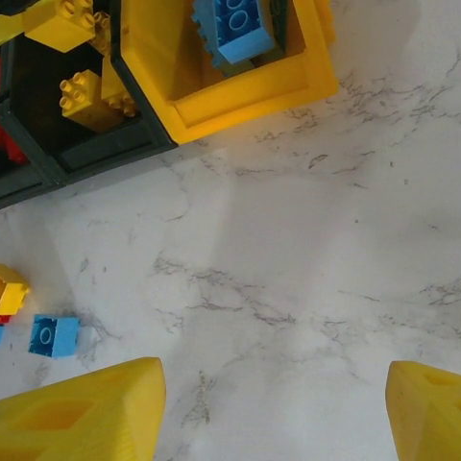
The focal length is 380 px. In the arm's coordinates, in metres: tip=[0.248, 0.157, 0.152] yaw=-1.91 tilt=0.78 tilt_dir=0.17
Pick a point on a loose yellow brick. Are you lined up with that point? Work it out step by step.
Loose yellow brick: pixel (1, 287)
Spot straight below the gripper: (382, 347)
Offset right in the picture ≈ -0.336 m
Offset up in the picture ≈ 0.042 m
Picture right, in the arm's axes = (cos(yaw), sin(yaw)) = (cos(-1.91), sin(-1.91)) = (-0.333, -0.943)
Picture up, in the arm's axes = (-sin(yaw), cos(yaw)) = (0.943, -0.333)
Move = offset right × picture right + offset up × picture up = -0.336 × (-0.333, -0.943) + 0.042 × (0.943, -0.333) = (0.151, 0.303) m
Target = tip + move = (0.248, 0.157) + (0.151, 0.303) = (0.399, 0.460) m
Distance to move = √(0.151² + 0.303²) = 0.339 m
Lined up (within 0.02 m)? 0.339 ≥ 0.02, so no
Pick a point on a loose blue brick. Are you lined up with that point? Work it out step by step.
Loose blue brick: pixel (54, 335)
Spot straight below the gripper: (382, 347)
Offset right in the picture ≈ -0.256 m
Offset up in the picture ≈ 0.001 m
Picture right, in the arm's axes = (cos(yaw), sin(yaw)) = (cos(-1.91), sin(-1.91)) = (-0.333, -0.943)
Picture up, in the arm's axes = (-sin(yaw), cos(yaw)) = (0.943, -0.333)
Move = offset right × picture right + offset up × picture up = -0.256 × (-0.333, -0.943) + 0.001 × (0.943, -0.333) = (0.086, 0.241) m
Target = tip + move = (0.248, 0.157) + (0.086, 0.241) = (0.334, 0.398) m
Distance to move = √(0.086² + 0.241²) = 0.256 m
Lined up (within 0.02 m)? 0.256 ≥ 0.02, so no
